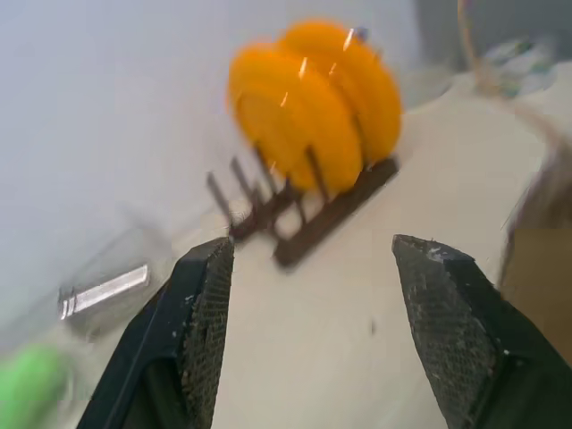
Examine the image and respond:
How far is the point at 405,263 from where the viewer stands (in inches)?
3.77

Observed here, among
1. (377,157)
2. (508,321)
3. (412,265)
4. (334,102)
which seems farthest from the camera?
(377,157)

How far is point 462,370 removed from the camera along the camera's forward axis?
6.7 cm

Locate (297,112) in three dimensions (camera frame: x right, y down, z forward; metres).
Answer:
(0.012, -0.099, 0.339)

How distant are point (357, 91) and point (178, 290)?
1.147 feet

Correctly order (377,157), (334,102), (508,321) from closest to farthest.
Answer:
(508,321) < (334,102) < (377,157)

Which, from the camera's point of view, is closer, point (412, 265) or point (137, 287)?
point (412, 265)

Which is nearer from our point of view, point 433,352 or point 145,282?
point 433,352

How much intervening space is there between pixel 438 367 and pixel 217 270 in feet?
0.177

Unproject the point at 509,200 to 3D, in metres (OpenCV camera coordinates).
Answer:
(0.216, -0.014, 0.334)

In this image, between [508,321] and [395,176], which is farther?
[395,176]

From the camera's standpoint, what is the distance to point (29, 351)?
0.335 m

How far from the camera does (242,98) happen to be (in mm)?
397

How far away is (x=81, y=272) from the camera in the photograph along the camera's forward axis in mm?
457

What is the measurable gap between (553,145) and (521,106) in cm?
12.0

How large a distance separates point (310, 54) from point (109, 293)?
340 millimetres

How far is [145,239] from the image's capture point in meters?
0.496

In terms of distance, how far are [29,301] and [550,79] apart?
0.760 meters

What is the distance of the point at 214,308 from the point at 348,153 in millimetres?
304

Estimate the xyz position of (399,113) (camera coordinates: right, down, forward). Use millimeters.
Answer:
(125, -112, 385)

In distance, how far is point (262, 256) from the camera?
1.323 ft

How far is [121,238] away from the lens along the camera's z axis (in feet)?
1.565

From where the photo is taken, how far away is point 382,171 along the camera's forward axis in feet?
1.395
